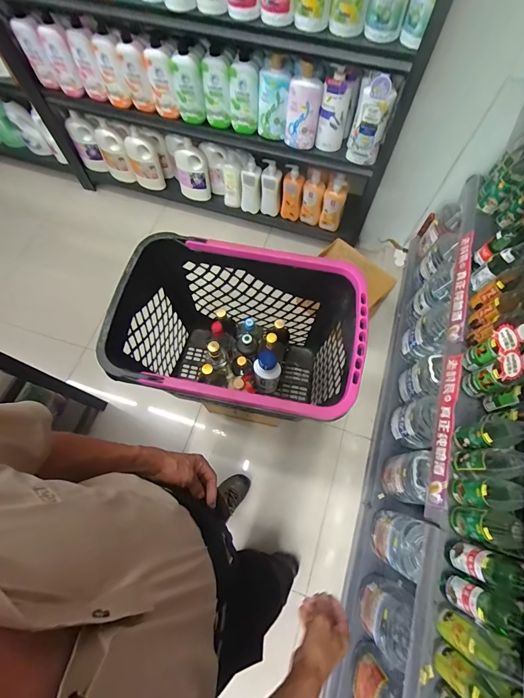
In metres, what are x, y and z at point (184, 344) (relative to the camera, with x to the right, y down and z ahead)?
(-0.273, -0.016, 1.148)

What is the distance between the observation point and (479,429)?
748 mm

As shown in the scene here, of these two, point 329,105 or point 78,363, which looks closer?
point 329,105

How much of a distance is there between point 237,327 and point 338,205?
2.449 ft

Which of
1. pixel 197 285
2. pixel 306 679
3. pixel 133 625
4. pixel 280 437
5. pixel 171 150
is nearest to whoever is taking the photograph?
pixel 133 625

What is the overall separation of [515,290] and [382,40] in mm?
748

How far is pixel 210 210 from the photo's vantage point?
169.3 cm

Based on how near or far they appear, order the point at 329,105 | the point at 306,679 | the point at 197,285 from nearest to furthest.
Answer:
the point at 306,679
the point at 197,285
the point at 329,105

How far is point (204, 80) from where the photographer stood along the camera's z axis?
3.582 ft

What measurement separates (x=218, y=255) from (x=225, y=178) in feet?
2.868

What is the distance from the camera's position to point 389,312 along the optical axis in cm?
157.8

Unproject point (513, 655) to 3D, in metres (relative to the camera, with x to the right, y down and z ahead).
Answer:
(0.425, 0.520, 0.553)

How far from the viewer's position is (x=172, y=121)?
1.306 metres

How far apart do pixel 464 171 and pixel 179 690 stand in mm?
1524

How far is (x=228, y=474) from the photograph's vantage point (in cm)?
133.0

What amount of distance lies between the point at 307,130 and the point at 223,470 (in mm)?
1328

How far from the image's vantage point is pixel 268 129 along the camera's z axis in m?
1.200

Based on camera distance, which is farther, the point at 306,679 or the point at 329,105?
the point at 329,105

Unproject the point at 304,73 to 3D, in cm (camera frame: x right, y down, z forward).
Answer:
(13.5, -86.7, 102.8)

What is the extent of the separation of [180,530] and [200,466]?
0.203 meters

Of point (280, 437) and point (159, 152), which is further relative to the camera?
point (159, 152)

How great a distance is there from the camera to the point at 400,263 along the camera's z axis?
165.1 centimetres

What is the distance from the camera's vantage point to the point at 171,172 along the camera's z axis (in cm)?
159.5
